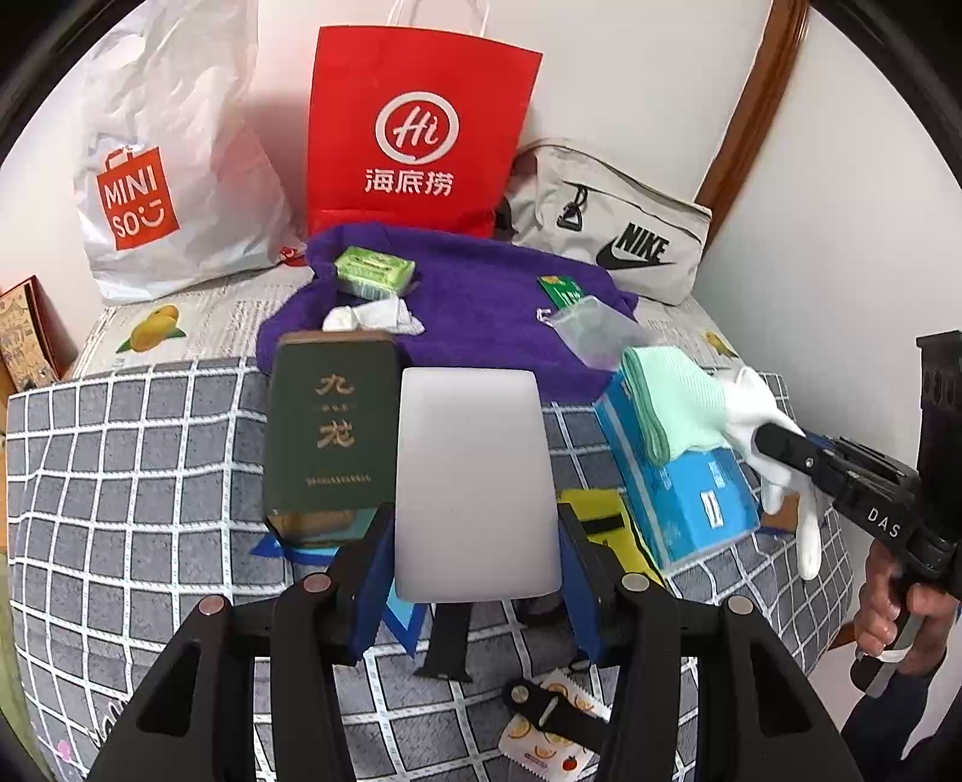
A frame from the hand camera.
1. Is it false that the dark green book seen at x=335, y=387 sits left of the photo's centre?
No
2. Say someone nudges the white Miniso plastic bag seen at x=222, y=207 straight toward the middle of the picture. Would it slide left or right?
Right
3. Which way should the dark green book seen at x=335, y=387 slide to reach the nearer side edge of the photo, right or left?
Left
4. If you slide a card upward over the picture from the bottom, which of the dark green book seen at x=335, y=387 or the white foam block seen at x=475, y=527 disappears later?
The dark green book
